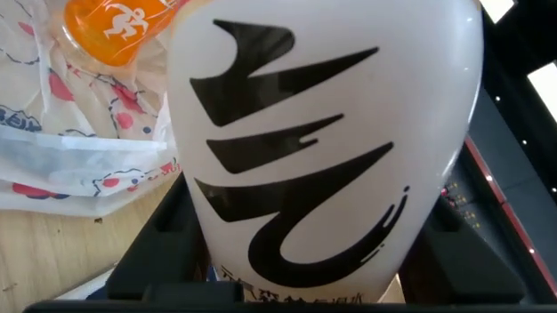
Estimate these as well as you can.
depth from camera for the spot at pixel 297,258 About 6.9 cm.
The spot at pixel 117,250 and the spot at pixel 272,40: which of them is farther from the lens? The spot at pixel 117,250.
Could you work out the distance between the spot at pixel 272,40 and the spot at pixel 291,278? About 5.6 cm.
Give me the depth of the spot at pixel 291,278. About 7.3 cm.
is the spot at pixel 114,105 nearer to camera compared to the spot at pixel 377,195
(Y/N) N.
